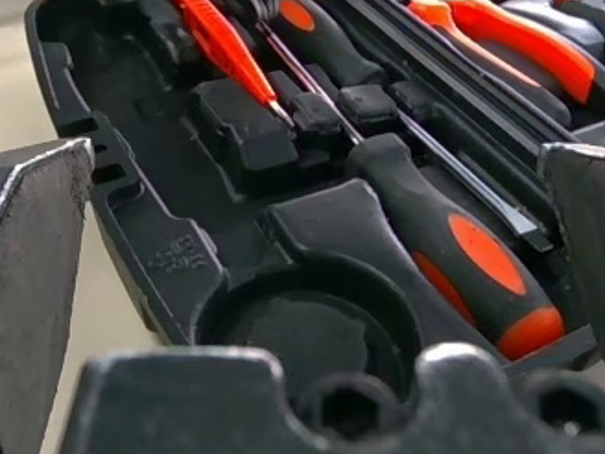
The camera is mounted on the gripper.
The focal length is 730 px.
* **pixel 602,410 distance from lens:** 0.053 m
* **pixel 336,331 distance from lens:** 0.200 m
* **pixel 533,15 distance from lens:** 0.324 m
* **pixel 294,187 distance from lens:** 0.252 m
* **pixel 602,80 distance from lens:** 0.290 m
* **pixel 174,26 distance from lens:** 0.287 m
